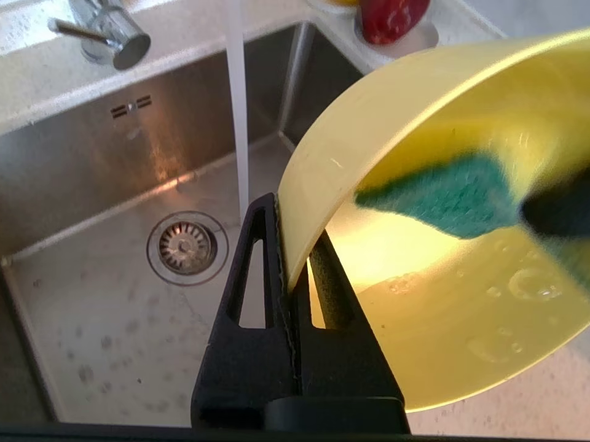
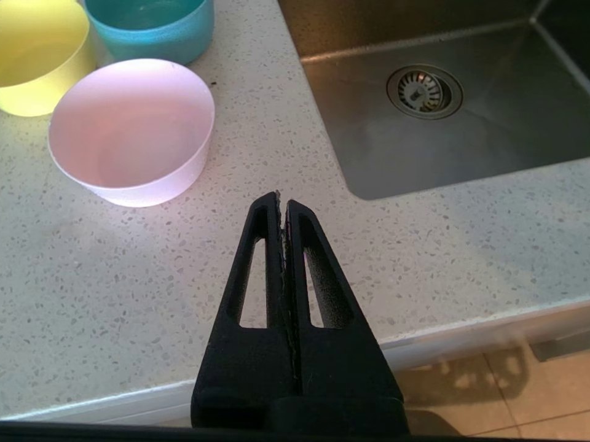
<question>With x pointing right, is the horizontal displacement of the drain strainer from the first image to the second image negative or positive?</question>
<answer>Positive.</answer>
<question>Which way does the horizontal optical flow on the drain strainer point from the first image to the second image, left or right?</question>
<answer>Right.</answer>
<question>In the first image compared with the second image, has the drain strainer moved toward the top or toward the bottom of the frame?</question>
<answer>Toward the bottom.</answer>
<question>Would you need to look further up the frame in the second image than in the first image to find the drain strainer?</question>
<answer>Yes.</answer>
